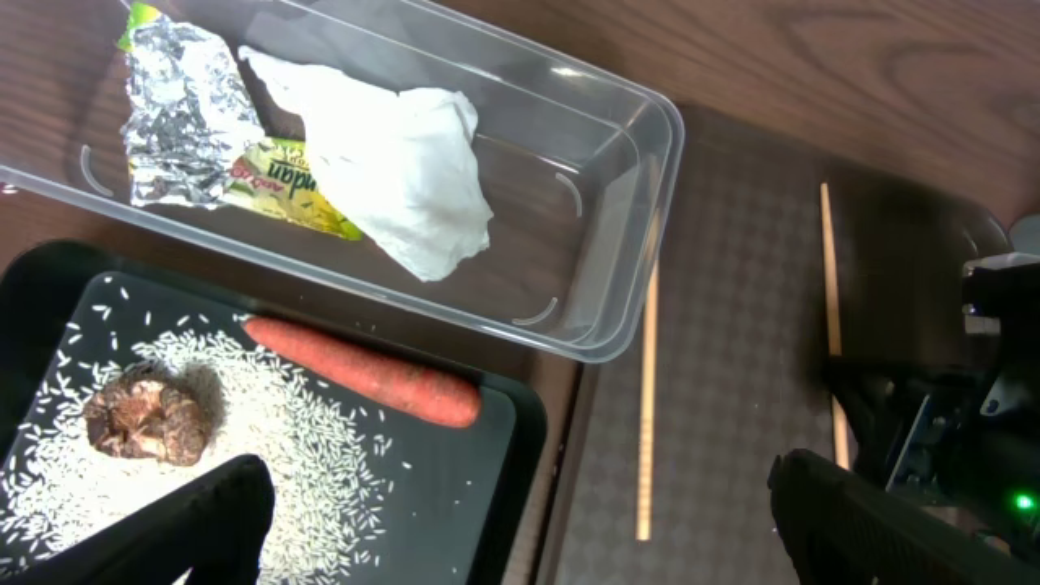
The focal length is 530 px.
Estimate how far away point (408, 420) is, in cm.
30.5
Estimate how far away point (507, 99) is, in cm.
29.0
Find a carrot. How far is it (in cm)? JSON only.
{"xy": [413, 389], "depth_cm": 28.3}
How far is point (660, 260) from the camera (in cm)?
34.5
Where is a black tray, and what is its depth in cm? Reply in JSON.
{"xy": [446, 541], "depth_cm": 30.2}
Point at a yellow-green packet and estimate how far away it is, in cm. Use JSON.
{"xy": [272, 189], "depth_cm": 28.9}
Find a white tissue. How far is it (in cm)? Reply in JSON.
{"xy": [392, 160], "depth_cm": 29.1}
